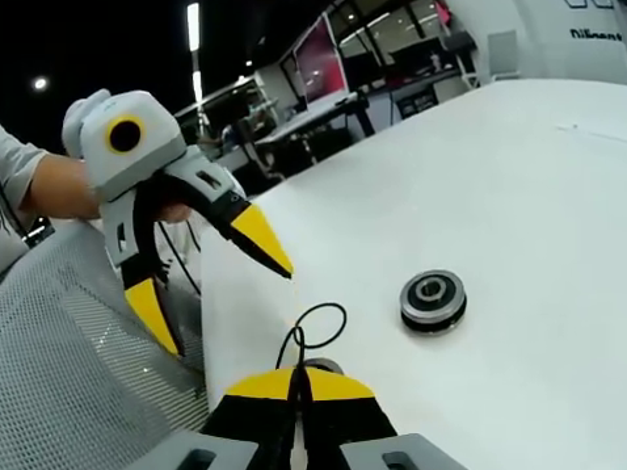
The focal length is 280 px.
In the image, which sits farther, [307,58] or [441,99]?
[441,99]

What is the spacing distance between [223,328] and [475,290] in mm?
217

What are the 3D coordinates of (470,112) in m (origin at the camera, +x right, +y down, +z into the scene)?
(0.379, -0.290, 0.541)

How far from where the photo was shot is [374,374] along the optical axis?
0.484ft

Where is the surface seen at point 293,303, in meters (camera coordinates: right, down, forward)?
(-0.018, 0.061, 0.238)

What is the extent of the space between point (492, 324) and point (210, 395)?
0.202 metres

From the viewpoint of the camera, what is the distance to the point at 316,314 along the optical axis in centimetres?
21.4

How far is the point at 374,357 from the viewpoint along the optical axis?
0.519 feet

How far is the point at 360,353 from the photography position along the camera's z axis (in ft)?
0.544

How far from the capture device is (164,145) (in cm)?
16.7

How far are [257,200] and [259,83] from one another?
4628mm

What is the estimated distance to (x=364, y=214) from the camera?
326mm

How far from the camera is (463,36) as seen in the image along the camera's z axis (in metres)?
1.631

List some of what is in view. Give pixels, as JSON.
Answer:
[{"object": "thin black ring", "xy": [316, 327]}]

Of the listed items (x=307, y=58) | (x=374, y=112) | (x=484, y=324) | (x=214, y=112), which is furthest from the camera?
(x=214, y=112)

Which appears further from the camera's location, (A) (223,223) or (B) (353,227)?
(B) (353,227)

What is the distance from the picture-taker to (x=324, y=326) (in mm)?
200

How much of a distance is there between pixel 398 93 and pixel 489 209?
1.876m
